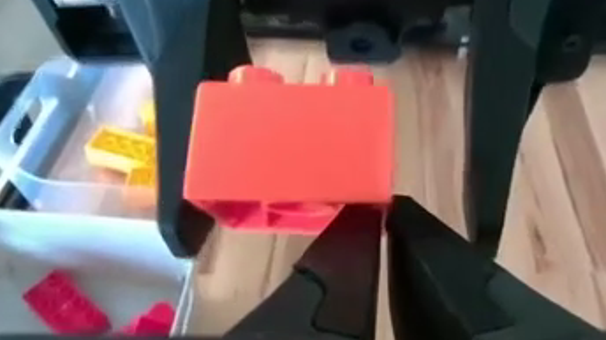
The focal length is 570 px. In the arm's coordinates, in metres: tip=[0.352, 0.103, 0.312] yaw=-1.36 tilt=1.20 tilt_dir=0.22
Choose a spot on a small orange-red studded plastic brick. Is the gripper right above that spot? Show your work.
Small orange-red studded plastic brick: pixel (291, 148)
Going straight down, the gripper lands at: (388, 226)
Offset right in the image ≈ -0.018 m
Offset up in the image ≈ 0.004 m
Image right, in the arm's axes = (cos(yaw), sin(yaw)) = (cos(-1.36), sin(-1.36)) = (0.209, -0.978)
Image up, in the arm's axes = (-sin(yaw), cos(yaw)) = (0.978, 0.209)
Move = offset right · image right + offset up · image up = -0.018 · (0.209, -0.978) + 0.004 · (0.978, 0.209) = (0.000, 0.018) m
Target = tip + move = (0.352, 0.103) + (0.000, 0.018) = (0.352, 0.121) m
Length of the move = √(0.000² + 0.018²) = 0.018 m
Lined up (within 0.02 m)? 0.018 < 0.02, so yes
